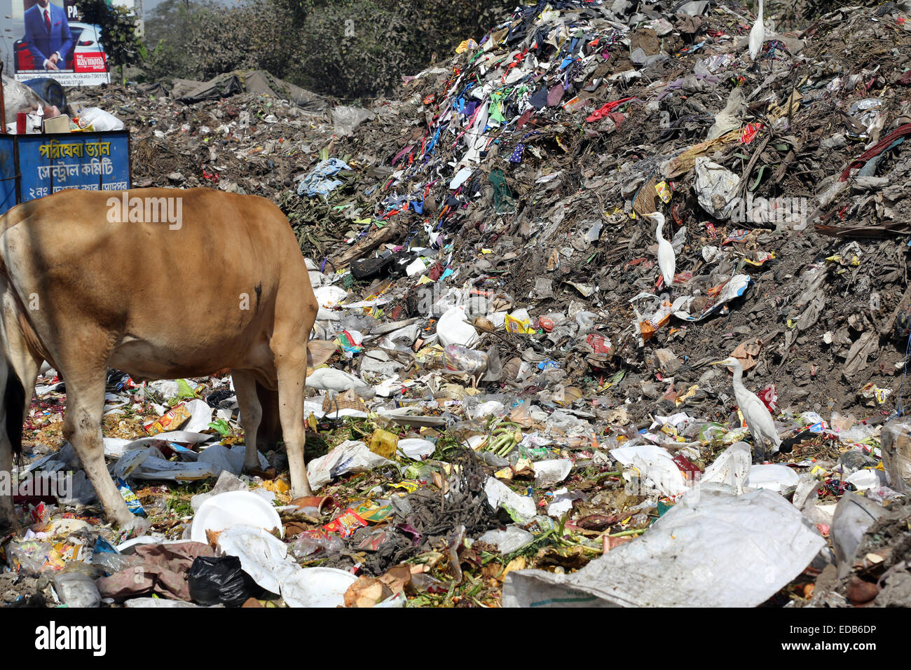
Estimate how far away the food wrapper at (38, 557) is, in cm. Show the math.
Opposite edges: (7, 560), (63, 560)
Real size ≈ 29.4 cm
Size in the image = 63 − 7 = 56 px
Focal length ≈ 760 px
Depth = focal length × real size / size in the image = 760 × 29.4 / 56 = 399.0 cm
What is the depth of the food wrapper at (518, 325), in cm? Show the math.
Opposite edges: (504, 322), (535, 331)
Real size ≈ 34.8 cm
Size in the image = √((535 − 504)² + (331 − 322)²) = 32 px
Depth = focal length × real size / size in the image = 760 × 34.8 / 32 = 826.5 cm
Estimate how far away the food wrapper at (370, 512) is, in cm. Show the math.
Opposite edges: (352, 507), (391, 515)
Real size ≈ 22.6 cm
Size in the image = √((391 − 352)² + (515 − 507)²) = 40 px
Depth = focal length × real size / size in the image = 760 × 22.6 / 40 = 429.4 cm
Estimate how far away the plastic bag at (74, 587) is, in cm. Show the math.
Opposite edges: (55, 589), (98, 589)
Real size ≈ 19.2 cm
Size in the image = 98 − 55 = 43 px
Depth = focal length × real size / size in the image = 760 × 19.2 / 43 = 339.3 cm
